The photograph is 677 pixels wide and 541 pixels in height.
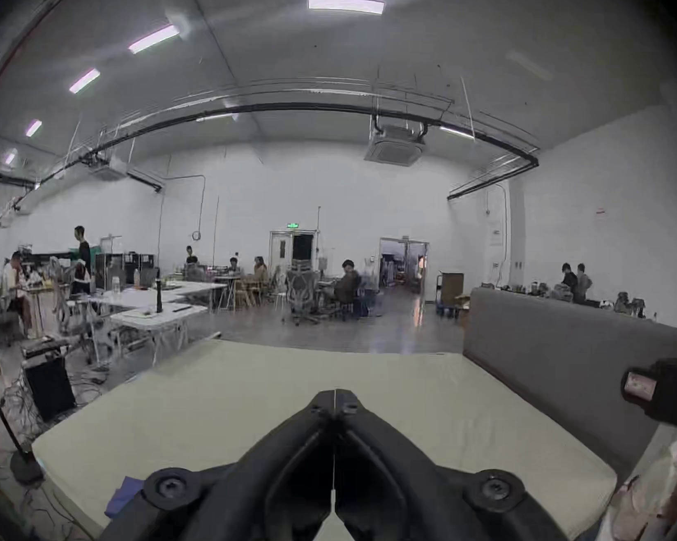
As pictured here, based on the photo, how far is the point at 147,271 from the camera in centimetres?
214.5

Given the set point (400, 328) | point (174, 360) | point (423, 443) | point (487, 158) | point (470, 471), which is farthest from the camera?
point (487, 158)

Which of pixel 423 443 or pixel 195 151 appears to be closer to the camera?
pixel 423 443

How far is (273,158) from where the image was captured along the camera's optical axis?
7.27 m

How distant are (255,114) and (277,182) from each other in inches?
93.95

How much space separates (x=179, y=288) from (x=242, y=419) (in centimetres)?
212.9

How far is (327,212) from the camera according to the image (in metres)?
7.41

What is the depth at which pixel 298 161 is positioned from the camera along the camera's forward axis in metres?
7.32

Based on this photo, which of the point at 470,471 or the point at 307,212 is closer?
the point at 470,471

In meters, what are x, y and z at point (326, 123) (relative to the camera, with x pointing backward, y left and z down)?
(-6.232, 0.327, -4.471)

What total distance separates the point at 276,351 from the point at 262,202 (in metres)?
6.79

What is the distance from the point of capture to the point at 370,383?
1.11 metres

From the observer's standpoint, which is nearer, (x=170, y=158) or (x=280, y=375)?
(x=280, y=375)

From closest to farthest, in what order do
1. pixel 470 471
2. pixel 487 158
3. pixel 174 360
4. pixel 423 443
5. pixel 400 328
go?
1. pixel 470 471
2. pixel 423 443
3. pixel 174 360
4. pixel 400 328
5. pixel 487 158

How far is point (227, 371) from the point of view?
1.09 meters

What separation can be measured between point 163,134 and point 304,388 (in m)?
9.05

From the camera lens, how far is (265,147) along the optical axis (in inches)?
284.35

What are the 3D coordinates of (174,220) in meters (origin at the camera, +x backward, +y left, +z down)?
(-7.092, 5.969, -1.956)

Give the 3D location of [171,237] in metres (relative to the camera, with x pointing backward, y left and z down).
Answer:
(-7.092, 6.069, -1.319)

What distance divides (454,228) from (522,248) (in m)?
2.59

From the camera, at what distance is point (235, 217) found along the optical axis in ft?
23.73

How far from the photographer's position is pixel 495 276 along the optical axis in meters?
7.06

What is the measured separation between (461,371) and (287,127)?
7.73 metres
